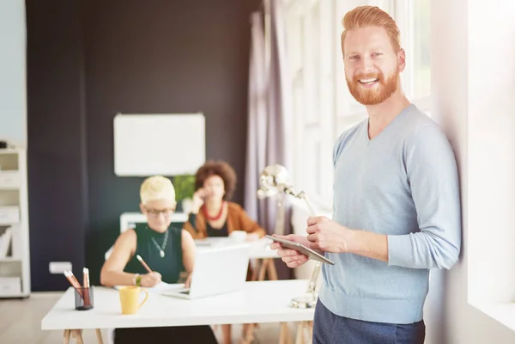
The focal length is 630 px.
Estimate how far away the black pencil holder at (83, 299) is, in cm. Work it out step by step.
Edges: (83, 287), (83, 310)
Real size parallel to the image plane ≈ 9.7 cm
Apparent size = 310 − 287 = 23 px
Distance = focal length × real size / apparent size = 630 × 9.7 / 23 = 265.7 cm
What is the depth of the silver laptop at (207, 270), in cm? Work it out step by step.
Edges: (162, 292), (245, 281)
Real size parallel to the image plane ≈ 37.7 cm
Apparent size = √((245 − 162)² + (292 − 281)²) = 84 px
Distance = focal length × real size / apparent size = 630 × 37.7 / 84 = 282.8 cm
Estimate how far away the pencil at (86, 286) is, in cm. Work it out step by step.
Edges: (85, 267), (87, 305)
Real size parallel to the image plane ≈ 15.9 cm
Apparent size = √((87 − 85)² + (305 − 267)²) = 38 px
Distance = focal length × real size / apparent size = 630 × 15.9 / 38 = 263.6 cm
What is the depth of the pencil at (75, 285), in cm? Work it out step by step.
Edges: (64, 270), (83, 297)
Real size parallel to the image plane ≈ 13.9 cm
Apparent size = √((83 − 64)² + (297 − 270)²) = 33 px
Distance = focal length × real size / apparent size = 630 × 13.9 / 33 = 265.4 cm
